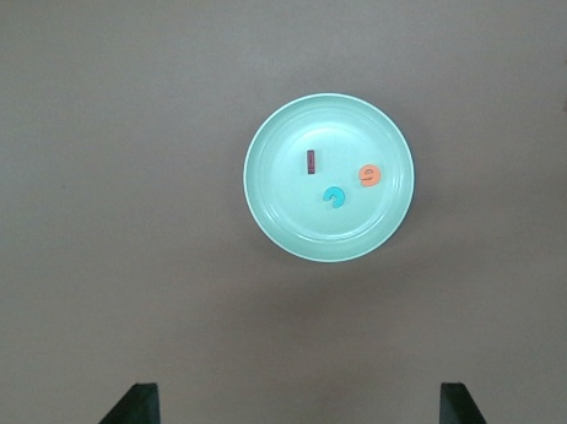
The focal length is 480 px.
1. How far in front of the end effector tip, along its axis, is the round pale mint-green plate seen at <350, 135>? Reply in plain English.
Approx. 0.409 metres.
2. What lateral and vertical jog brings the TCP onto the line toward the round pale mint-green plate seen at <350, 135>? Reply in plain English.
Slide 0.032 metres right and 0.119 metres up.
